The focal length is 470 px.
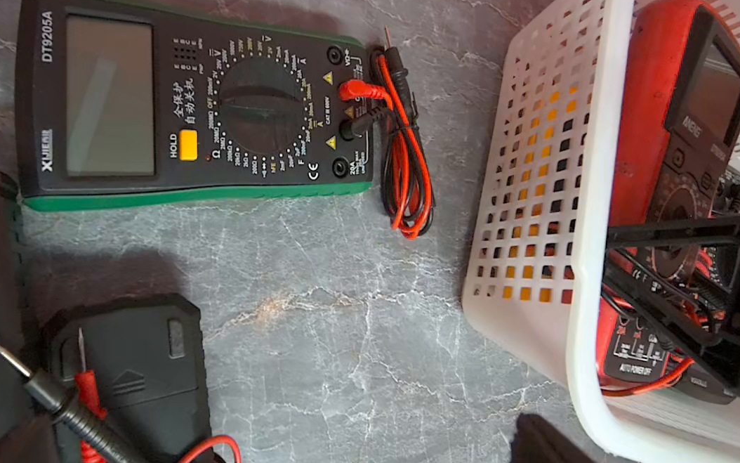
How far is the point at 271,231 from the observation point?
0.811ft

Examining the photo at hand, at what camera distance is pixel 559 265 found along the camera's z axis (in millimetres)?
249

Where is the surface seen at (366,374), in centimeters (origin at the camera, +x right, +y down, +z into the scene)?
(-0.5, 7.5, 28.3)

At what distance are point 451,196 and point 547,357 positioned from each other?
0.108 meters

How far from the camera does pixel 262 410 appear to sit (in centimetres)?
24.5

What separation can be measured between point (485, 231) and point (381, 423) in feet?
0.402

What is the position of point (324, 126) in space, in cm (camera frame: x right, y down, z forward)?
(-2.4, -5.0, 23.6)

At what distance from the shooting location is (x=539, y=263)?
0.261 meters

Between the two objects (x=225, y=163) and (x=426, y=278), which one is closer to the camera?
(x=225, y=163)

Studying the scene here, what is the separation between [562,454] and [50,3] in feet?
0.684

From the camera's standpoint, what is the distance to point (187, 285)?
0.726ft

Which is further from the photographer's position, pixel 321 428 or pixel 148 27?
pixel 321 428

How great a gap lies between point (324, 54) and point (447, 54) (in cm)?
11.6

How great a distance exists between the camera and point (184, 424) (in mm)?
187

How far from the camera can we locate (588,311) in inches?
8.77

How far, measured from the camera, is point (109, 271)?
200mm

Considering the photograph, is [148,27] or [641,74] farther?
[641,74]

